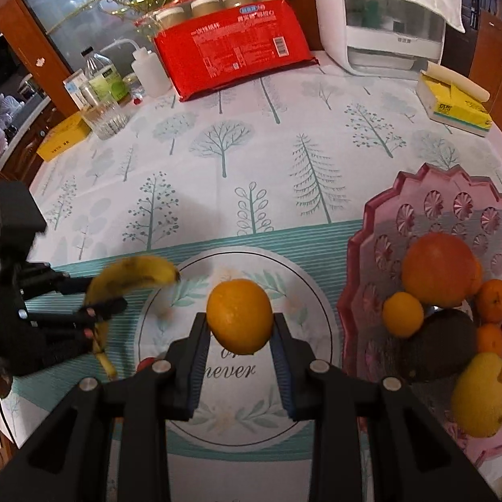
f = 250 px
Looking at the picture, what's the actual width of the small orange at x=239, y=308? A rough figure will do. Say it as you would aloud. Three centimetres
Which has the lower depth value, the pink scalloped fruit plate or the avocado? The avocado
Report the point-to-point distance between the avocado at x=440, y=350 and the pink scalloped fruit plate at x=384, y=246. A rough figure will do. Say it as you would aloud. Ten centimetres
